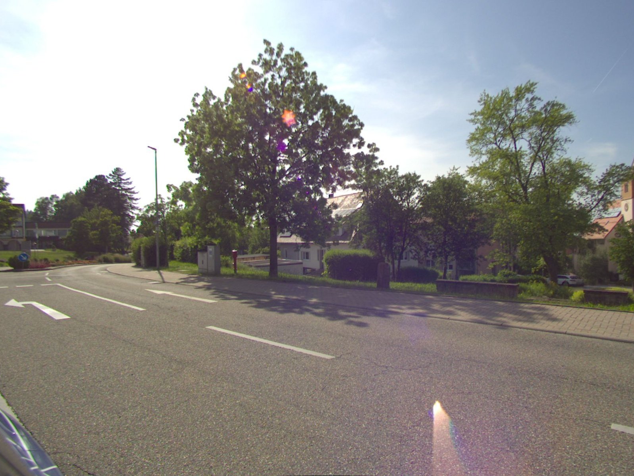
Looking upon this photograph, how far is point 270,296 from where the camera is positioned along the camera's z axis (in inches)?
458

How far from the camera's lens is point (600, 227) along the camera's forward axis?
89.8 ft

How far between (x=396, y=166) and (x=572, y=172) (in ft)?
45.0

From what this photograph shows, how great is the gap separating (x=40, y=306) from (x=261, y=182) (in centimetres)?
930

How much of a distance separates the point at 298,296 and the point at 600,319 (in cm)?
714

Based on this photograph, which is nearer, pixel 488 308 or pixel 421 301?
pixel 488 308

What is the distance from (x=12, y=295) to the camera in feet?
42.5

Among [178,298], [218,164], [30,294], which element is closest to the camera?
[178,298]

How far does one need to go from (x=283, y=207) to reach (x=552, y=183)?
938 inches

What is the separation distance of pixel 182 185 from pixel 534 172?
85.0ft

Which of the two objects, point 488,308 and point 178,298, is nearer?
point 488,308

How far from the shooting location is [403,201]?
2632cm

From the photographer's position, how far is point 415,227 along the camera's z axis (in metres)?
29.3

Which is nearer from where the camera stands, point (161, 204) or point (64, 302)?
point (64, 302)

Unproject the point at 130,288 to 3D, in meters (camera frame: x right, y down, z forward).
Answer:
(-6.79, 1.80, 14.69)

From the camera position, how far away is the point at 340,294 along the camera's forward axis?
449 inches

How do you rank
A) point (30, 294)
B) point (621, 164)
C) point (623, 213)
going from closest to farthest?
point (30, 294), point (621, 164), point (623, 213)

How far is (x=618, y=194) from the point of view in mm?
31345

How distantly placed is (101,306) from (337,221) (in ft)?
33.5

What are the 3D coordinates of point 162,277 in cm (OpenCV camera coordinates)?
(-757, 190, 1967)

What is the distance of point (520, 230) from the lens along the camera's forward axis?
28.2 m

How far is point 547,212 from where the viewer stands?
90.6ft

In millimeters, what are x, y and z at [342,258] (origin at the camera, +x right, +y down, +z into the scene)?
(1493, 1147, 23243)
